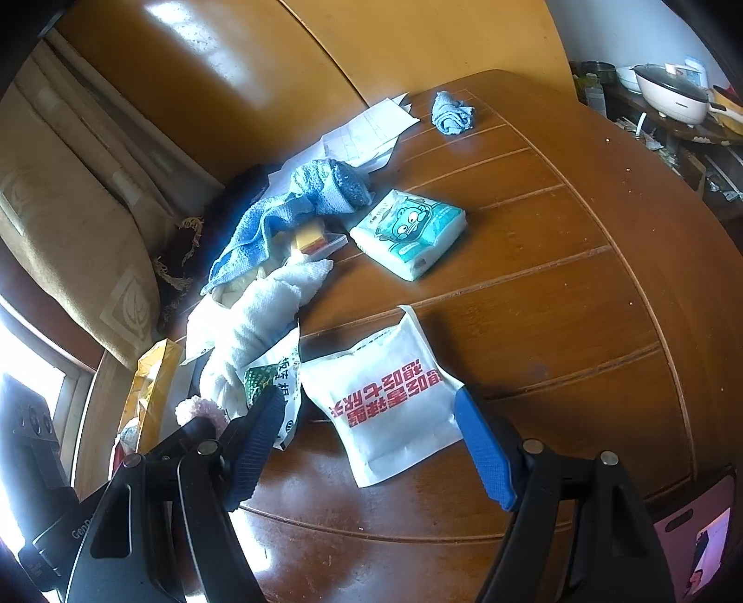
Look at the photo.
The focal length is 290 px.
Q: So how far is the teal packet seen at (408, 231) from the blue cloth seen at (450, 116) (inches)? Reply in plain English.
A: Approximately 7.0 inches.
Q: Tell me if the teal packet seen at (408, 231) would slide into a 1 inch opening without touching the sides. Write 1 for yes and 0 for no.
A: 0
Q: Tell me the distance from the viewpoint to the blue cloth seen at (450, 116). Answer in inches. Reply in plain English.
A: Its depth is about 9.6 inches.
